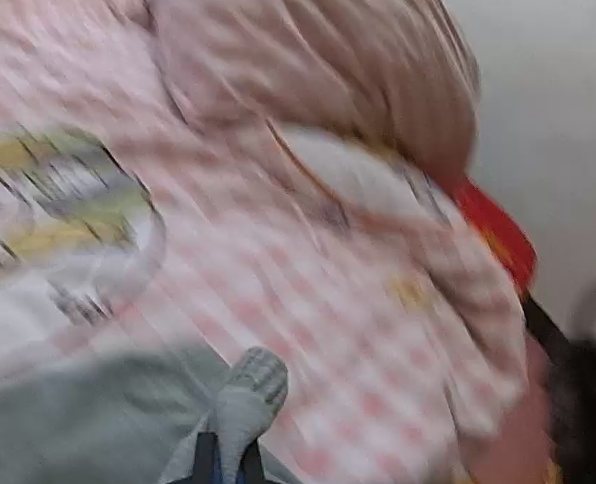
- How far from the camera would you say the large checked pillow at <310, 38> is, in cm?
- The depth is 47.1 centimetres.
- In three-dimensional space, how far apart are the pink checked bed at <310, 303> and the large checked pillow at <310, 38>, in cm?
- That's roughly 31.5 centimetres.
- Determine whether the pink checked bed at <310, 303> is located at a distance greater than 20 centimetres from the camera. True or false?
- true
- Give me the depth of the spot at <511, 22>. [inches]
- I'd estimate 60.2 inches.
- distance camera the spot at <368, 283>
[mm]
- Its depth is about 388 millimetres.
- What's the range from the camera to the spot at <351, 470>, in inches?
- It's 8.6 inches away.
